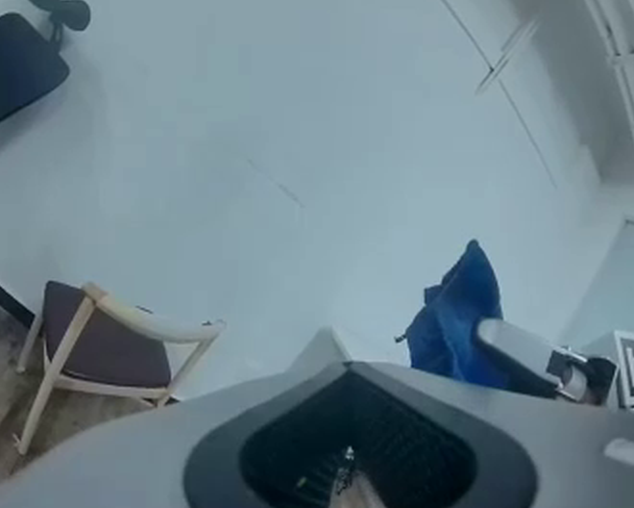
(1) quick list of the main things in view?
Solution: two chairs, blue cloth, pale floor or table surface, robot parts
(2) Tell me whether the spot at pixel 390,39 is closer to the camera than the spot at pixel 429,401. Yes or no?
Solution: No.
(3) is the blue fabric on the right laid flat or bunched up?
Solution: It's bunched up and hanging at the gripper-like part on the right.
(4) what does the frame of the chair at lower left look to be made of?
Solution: It looks like light-coloured wood.
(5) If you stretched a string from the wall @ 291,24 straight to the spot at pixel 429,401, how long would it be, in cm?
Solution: 113.9 cm.
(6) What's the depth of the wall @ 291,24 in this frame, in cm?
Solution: 83.6 cm.
